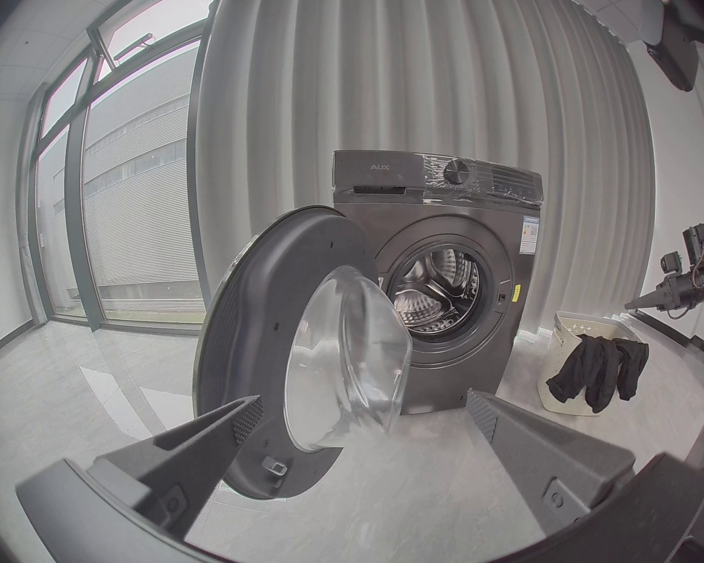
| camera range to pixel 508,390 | 75.5 cm |
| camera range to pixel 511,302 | 57.0 cm |
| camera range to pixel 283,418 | 20.2 cm |
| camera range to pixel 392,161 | 46.7 cm |
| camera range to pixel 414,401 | 67.9 cm |
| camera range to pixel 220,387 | 14.4 cm |
